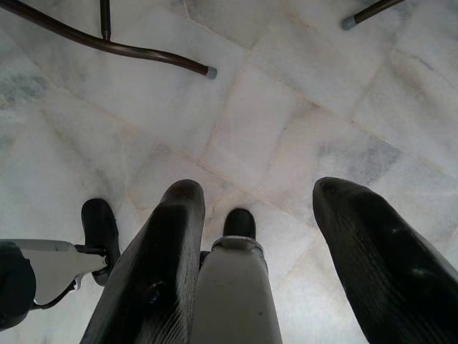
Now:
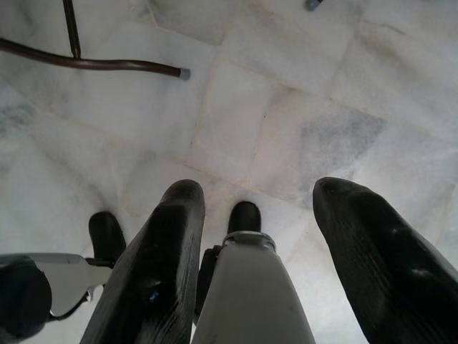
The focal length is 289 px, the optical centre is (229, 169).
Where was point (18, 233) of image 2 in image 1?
[15, 209]
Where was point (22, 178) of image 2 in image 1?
[26, 153]
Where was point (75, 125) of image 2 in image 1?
[90, 106]
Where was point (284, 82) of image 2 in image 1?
[309, 97]
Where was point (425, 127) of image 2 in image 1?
[438, 164]
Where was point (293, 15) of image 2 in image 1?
[328, 32]
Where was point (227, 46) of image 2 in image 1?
[257, 52]
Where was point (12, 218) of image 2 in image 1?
[10, 192]
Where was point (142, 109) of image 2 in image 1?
[162, 101]
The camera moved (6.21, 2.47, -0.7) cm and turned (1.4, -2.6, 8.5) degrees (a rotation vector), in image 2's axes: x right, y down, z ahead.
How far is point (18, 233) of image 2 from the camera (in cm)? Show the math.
Match in image 1: (15, 209)
Lens distortion: small
Corrected for the turn = (15, 209) rotated by (-1.4, 2.6, -8.5) degrees = (42, 244)
Disparity in x = 42 - 18 = 24 px
Pixels from centre = 42 - 229 = -187 px
Depth = (focal length · move right - pixels from centre · move ahead) / disparity = (289 · 6.21 - (-187) · (-0.7)) / 24 = (1794.69 - 130.9) / 24 = 1663.79 / 24 = 69.3 cm
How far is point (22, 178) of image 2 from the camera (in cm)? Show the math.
Match in image 1: (26, 153)
Lens distortion: small
Corrected for the turn = (26, 153) rotated by (-1.4, 2.6, -8.5) degrees = (45, 189)
Disparity in x = 45 - 22 = 23 px
Pixels from centre = 45 - 229 = -184 px
Depth = (focal length · move right - pixels from centre · move ahead) / disparity = (289 · 6.21 - (-184) · (-0.7)) / 23 = (1794.69 - 128.8) / 23 = 1665.89 / 23 = 72.4 cm
